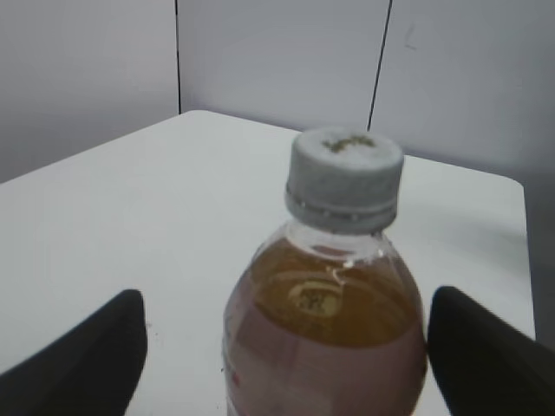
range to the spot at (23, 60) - 521 millimetres
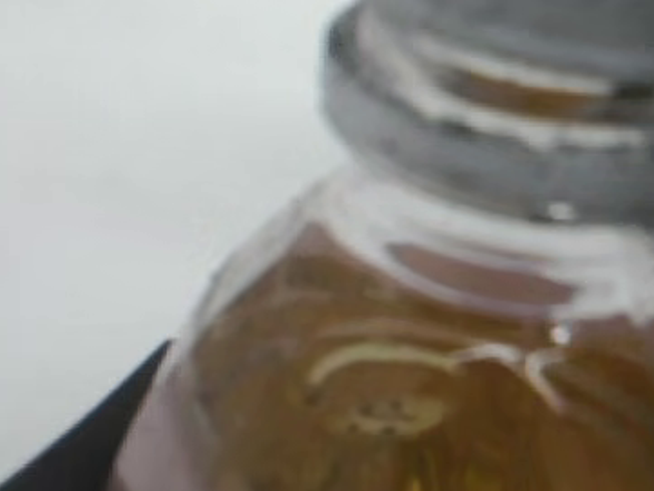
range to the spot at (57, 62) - 447 millimetres
